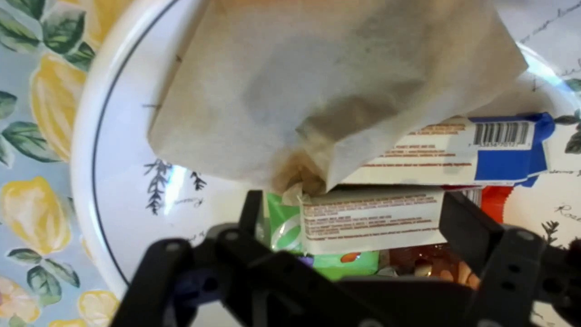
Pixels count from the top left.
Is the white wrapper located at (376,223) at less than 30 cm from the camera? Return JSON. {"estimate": true}
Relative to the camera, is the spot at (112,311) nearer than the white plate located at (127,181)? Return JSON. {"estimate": false}
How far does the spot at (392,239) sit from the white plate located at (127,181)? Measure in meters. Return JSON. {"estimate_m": 0.160}
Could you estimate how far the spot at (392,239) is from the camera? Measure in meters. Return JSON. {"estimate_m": 0.202}
